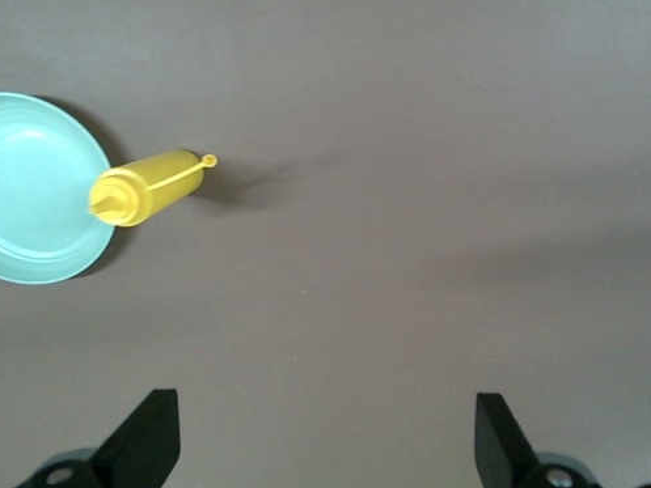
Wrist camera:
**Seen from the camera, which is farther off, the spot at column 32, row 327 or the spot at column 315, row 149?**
the spot at column 32, row 327

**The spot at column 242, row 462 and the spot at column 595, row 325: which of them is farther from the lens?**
the spot at column 242, row 462

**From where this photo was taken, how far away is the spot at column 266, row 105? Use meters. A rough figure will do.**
0.52 m

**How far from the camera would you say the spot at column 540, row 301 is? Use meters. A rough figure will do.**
0.56 m

